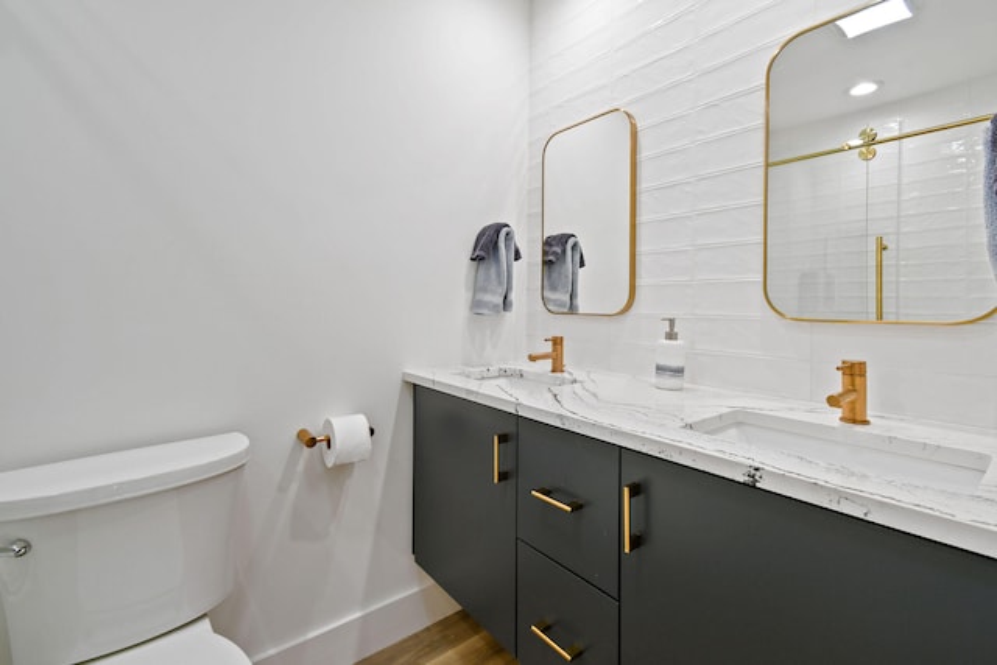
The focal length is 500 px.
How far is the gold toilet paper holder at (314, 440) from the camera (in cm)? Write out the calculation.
Edge pixels: (296, 437), (374, 434)
Actual size ≈ 22.4 cm
Size in the image = sqrt((374 - 296)^2 + (437 - 434)^2) = 78 px
Distance from the camera = focal length * actual size / size in the image = 500 * 22.4 / 78 = 143.6 cm
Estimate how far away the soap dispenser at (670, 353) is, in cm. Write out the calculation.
Edge pixels: (671, 317), (668, 389)
Actual size ≈ 20.1 cm
Size in the image = sqrt((671 - 668)^2 + (389 - 317)^2) = 72 px
Distance from the camera = focal length * actual size / size in the image = 500 * 20.1 / 72 = 139.6 cm
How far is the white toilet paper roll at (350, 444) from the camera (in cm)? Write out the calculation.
Edge pixels: (346, 414), (346, 464)
Actual size ≈ 14.5 cm
Size in the image = 464 - 414 = 50 px
Distance from the camera = focal length * actual size / size in the image = 500 * 14.5 / 50 = 145.0 cm
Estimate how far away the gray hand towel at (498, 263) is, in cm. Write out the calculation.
Edge pixels: (495, 222), (495, 314)
Actual size ≈ 33.4 cm
Size in the image = 314 - 222 = 92 px
Distance from the camera = focal length * actual size / size in the image = 500 * 33.4 / 92 = 181.5 cm
